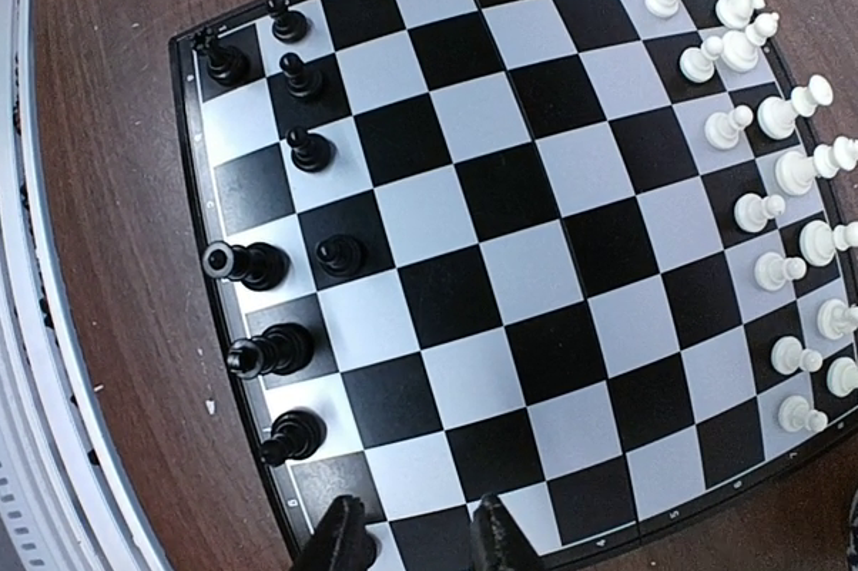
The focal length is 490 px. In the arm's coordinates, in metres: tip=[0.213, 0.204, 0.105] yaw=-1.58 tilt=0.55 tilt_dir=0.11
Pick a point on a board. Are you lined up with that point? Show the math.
Board: pixel (552, 332)
Going straight down, the gripper lands at: (433, 432)
Gap right in the image ≈ 0.045 m
Gap up in the image ≈ 0.036 m
Image right, in the arm's axes = (cos(yaw), sin(yaw)) = (cos(-1.58), sin(-1.58)) = (-0.009, -1.000)
Image up, in the arm's axes = (-sin(yaw), cos(yaw)) = (1.000, -0.009)
Move = gap right · image right + gap up · image up = 0.045 · (-0.009, -1.000) + 0.036 · (1.000, -0.009) = (0.036, -0.045) m
New position = tip + move = (0.213, 0.204) + (0.036, -0.045) = (0.249, 0.159) m
Distance to move = √(0.036² + (-0.045)²) = 0.058 m
Lined up (within 0.02 m)? 0.058 ≥ 0.02, so no
